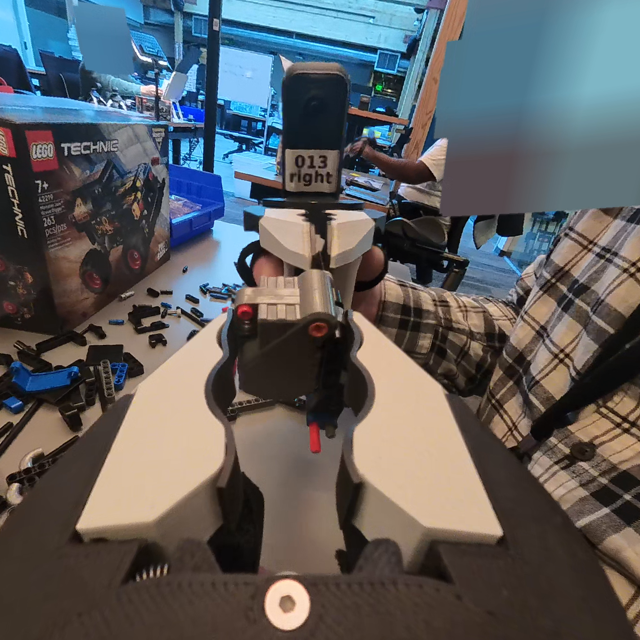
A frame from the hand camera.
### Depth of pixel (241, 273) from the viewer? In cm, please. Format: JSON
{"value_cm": 24.1}

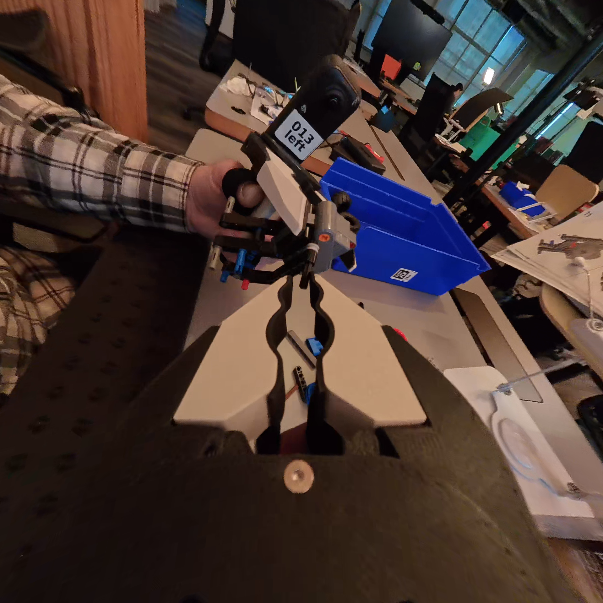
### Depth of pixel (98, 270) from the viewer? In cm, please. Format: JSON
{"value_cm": 24.6}

